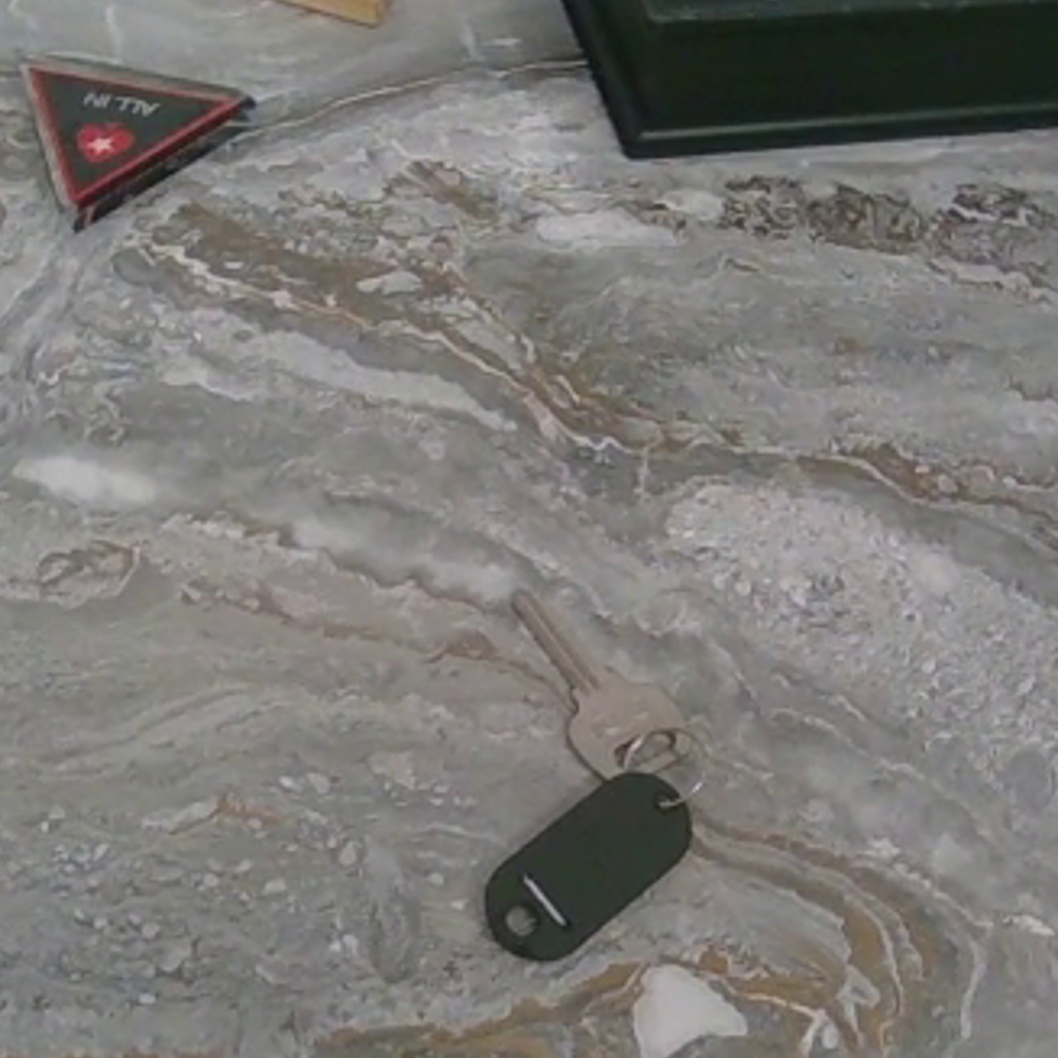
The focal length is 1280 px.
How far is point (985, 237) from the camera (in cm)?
36.7
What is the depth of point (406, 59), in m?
0.384
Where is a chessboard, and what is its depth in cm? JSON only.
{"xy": [736, 30], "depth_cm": 34.6}
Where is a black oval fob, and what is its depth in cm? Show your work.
Location: (622, 839)
Opposite edges: (498, 942), (674, 794)
Apparent size = √((674 − 498)² + (942 − 794)²) = 230 px
Real size ≈ 4.8 cm
Distance = focal length × real size ÷ apparent size = 1280 × 4.8 ÷ 230 = 26.7 cm
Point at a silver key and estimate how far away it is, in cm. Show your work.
Location: (629, 726)
Opposite edges: (524, 624), (666, 766)
Apparent size = √((666 − 524)² + (766 − 624)²) = 201 px
Real size ≈ 4.5 cm
Distance = focal length × real size ÷ apparent size = 1280 × 4.5 ÷ 201 = 28.7 cm
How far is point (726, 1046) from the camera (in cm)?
24.2
